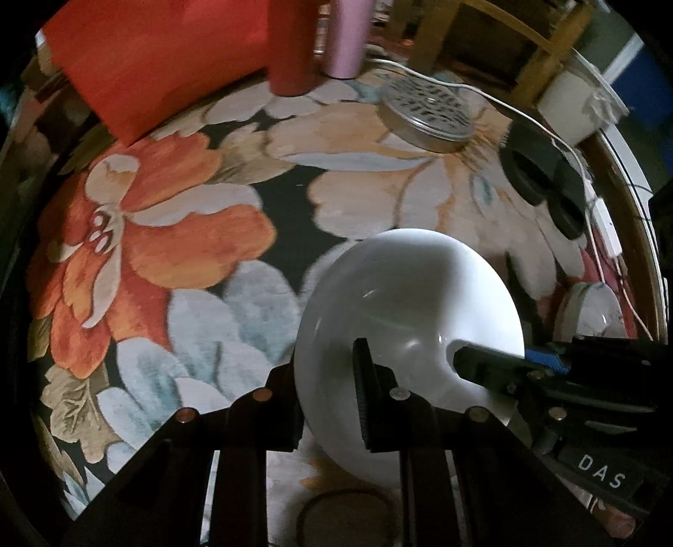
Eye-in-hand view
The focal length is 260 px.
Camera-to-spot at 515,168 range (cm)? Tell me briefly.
27.9cm or so.
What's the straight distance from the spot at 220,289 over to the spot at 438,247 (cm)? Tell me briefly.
Estimated: 17.7cm.
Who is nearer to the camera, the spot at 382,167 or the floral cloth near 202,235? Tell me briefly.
The floral cloth near 202,235 is nearer the lens.
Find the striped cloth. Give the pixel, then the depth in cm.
I can't spot any striped cloth.
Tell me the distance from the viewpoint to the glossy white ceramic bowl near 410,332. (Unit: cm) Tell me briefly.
About 14.4cm.
